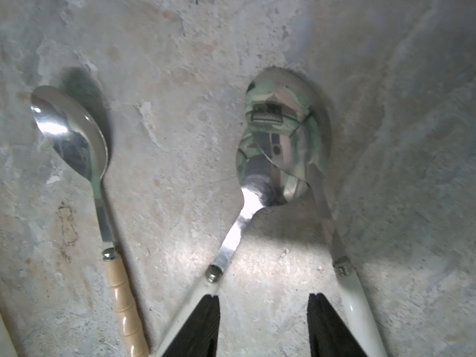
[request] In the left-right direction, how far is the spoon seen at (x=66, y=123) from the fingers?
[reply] 4.2 in left
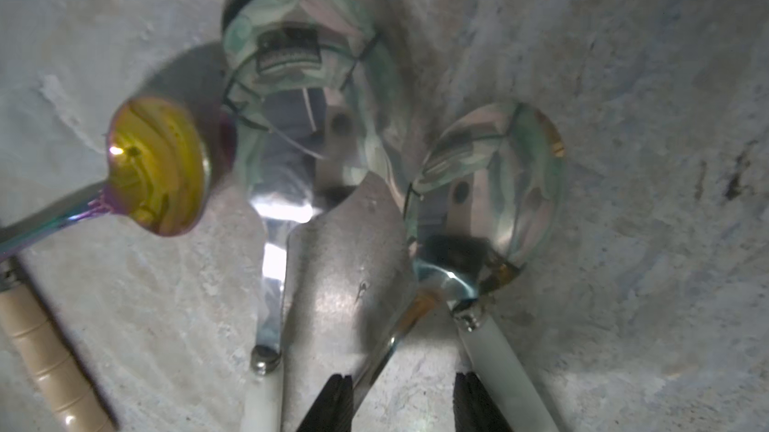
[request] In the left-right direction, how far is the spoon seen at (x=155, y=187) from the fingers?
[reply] 2.6 in left
